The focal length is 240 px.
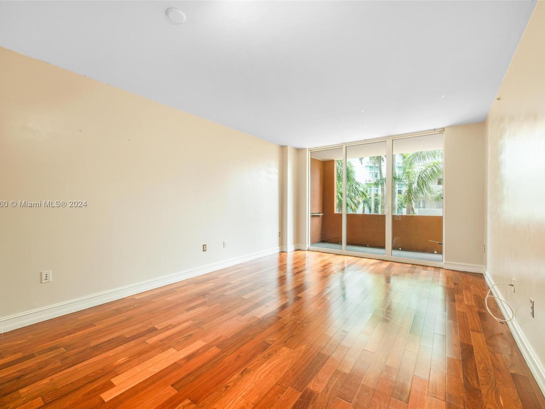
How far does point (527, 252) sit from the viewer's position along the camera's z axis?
74.7 inches

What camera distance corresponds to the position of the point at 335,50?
2.20 metres

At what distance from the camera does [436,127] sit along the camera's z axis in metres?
4.41

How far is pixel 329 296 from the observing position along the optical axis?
306 cm

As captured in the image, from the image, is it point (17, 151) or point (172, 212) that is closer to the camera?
point (17, 151)

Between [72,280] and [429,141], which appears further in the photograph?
[429,141]

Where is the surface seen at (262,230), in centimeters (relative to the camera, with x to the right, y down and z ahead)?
(-22, 58, 542)

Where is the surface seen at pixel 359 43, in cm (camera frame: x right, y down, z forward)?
(75, -139, 210)

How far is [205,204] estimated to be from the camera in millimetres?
4086

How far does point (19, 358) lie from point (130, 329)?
735mm

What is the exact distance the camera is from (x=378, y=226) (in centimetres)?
527

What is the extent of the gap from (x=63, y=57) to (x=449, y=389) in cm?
416

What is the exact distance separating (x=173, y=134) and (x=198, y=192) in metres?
0.96

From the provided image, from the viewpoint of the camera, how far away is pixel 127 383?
5.15 ft

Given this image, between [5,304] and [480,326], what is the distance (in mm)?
4416

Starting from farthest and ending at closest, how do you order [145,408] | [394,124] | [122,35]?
[394,124] > [122,35] > [145,408]

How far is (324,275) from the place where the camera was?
3970 millimetres

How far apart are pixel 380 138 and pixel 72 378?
5.69m

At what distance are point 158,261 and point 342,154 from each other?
449 cm

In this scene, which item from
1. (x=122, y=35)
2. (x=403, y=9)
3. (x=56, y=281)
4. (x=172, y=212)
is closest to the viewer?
(x=403, y=9)

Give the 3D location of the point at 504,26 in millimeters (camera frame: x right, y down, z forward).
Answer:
(1809, -1388, 1902)

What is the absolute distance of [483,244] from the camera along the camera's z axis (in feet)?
13.3

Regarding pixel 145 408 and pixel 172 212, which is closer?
pixel 145 408
